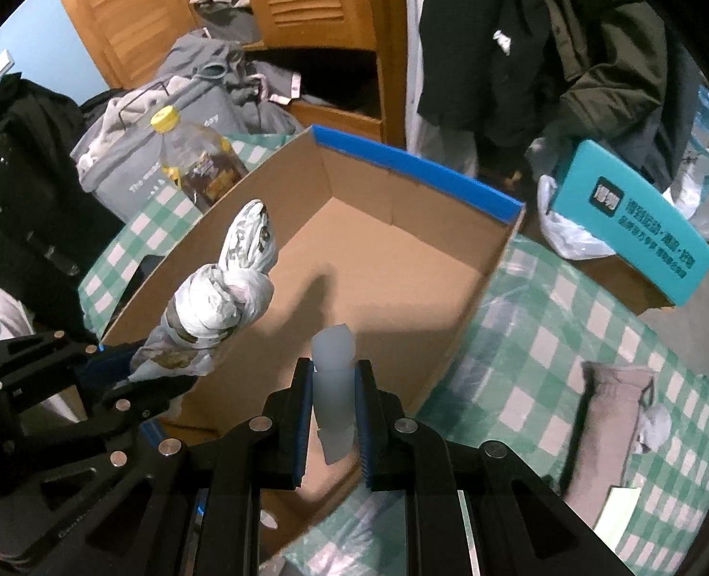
- Of pixel (442, 318) and pixel (527, 87), which has the smaller depth?
[A] pixel (442, 318)
[B] pixel (527, 87)
- A
- Can you estimate how far pixel (527, 87) is from pixel (144, 246)?
[A] 1139 mm
[B] 664 mm
- B
- In terms of distance to the camera, which is greater: pixel (160, 428) or pixel (447, 252)?
[A] pixel (160, 428)
[B] pixel (447, 252)
- B
- What is the depth value of pixel (441, 303)?
[A] 281 mm
[B] 491 mm
[C] 92 mm
[D] 161 mm
- A
- Ranking pixel (144, 246) and pixel (149, 413) by distance from the camera, which comes out farther?
[A] pixel (144, 246)
[B] pixel (149, 413)
- A
